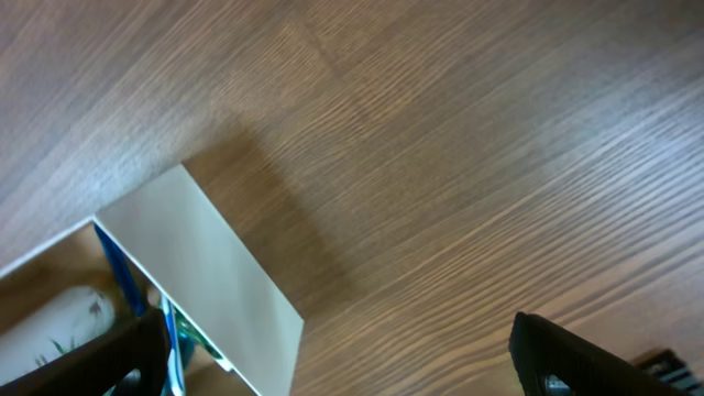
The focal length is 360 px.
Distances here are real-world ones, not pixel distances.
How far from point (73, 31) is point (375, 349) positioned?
0.368 m

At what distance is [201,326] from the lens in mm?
224

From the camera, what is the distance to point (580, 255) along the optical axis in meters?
0.311

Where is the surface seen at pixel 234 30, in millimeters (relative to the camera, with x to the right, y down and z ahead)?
(-81, -119, 253)

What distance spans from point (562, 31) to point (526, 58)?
0.029 meters

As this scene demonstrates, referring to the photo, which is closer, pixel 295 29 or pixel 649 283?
pixel 295 29

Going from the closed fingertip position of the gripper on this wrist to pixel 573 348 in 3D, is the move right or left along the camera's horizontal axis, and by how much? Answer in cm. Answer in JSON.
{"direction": "right", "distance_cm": 4.6}

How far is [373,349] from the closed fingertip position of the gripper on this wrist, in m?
0.286

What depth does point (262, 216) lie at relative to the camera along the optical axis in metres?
0.306

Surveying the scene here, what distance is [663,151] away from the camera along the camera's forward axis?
0.275 metres

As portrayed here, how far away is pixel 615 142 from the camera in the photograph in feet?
0.898

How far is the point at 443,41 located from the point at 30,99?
0.319m

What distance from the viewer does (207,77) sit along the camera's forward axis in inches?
10.46

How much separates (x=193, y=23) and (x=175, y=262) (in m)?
0.167

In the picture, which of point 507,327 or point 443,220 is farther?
point 507,327

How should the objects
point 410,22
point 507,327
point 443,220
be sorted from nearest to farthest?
point 410,22, point 443,220, point 507,327

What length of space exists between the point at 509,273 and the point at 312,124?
217 mm

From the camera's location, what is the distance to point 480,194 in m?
0.293

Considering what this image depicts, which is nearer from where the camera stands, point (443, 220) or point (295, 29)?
point (295, 29)

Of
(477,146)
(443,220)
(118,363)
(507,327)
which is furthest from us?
(507,327)

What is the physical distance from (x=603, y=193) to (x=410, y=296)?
0.600 feet

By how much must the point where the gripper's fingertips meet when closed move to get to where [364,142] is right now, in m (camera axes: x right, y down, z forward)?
(0.013, -0.077, 0.185)

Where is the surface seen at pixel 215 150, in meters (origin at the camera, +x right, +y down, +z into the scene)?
(-0.107, -0.037, 0.286)

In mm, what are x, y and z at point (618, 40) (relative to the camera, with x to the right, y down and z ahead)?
(190, -110, 248)

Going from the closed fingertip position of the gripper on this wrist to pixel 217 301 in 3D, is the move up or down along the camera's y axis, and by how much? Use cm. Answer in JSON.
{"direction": "down", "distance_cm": 3.8}

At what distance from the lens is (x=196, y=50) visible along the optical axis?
0.850 feet

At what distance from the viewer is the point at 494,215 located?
299 mm
